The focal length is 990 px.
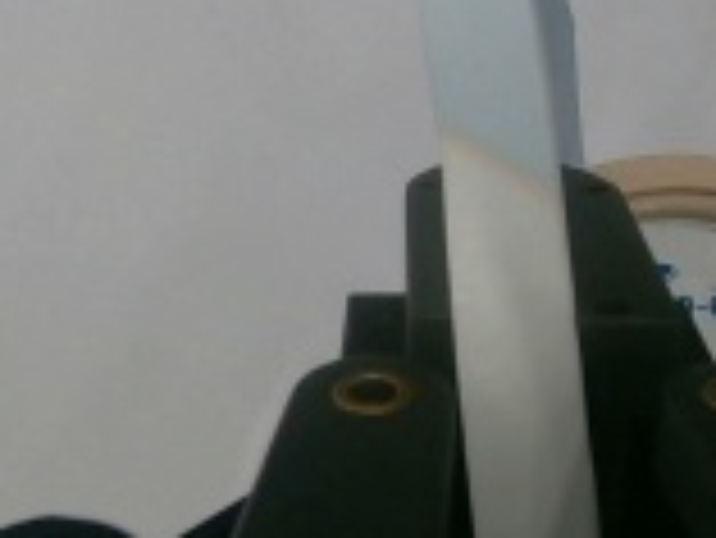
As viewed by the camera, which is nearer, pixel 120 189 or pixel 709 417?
pixel 709 417

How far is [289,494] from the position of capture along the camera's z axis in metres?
0.068

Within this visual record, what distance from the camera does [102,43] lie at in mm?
266

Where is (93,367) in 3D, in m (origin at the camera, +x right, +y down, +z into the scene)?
(-0.063, 0.023, 0.243)

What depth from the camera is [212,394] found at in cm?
23.9

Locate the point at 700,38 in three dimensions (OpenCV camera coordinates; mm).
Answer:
(91, -62, 258)

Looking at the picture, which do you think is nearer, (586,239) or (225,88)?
(586,239)

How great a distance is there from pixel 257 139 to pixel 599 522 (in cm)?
19.0

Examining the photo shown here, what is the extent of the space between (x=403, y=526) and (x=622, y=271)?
41 mm

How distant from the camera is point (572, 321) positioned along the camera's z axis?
8.6cm

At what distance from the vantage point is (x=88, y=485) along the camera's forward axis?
0.235 meters

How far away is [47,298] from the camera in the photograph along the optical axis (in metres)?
0.248

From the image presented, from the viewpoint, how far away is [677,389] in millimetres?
77

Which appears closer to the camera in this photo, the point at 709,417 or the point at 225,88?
the point at 709,417

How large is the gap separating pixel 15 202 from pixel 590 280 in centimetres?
19.5

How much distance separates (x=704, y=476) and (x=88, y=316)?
199mm

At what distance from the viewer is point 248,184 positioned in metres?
0.253

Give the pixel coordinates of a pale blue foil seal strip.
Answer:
(499, 15)
